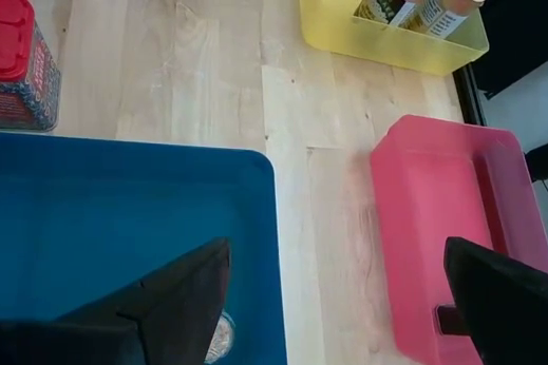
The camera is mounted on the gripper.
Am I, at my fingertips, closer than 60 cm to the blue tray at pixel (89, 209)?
Yes

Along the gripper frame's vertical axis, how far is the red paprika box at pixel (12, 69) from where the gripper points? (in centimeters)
Up 5.2 cm

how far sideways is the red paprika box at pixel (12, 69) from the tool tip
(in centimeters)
Left 20.1 cm

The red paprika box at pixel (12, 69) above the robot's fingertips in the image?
Yes

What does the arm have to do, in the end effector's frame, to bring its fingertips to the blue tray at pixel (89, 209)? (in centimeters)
Left 19.2 cm, down 5.8 cm, forward 16.4 cm

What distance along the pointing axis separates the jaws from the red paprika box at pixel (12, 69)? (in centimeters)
13.7 cm

